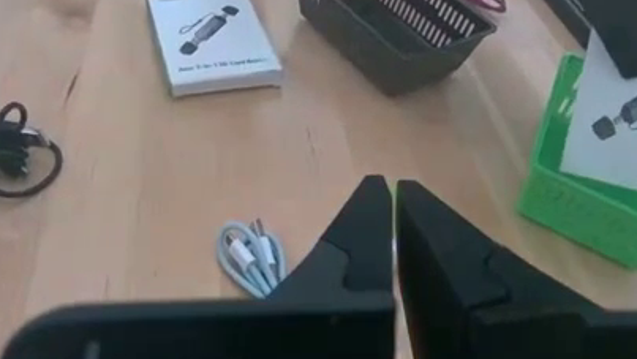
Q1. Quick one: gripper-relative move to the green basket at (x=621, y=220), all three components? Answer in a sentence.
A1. You'd move 16 cm to the right, 11 cm down and 18 cm forward.

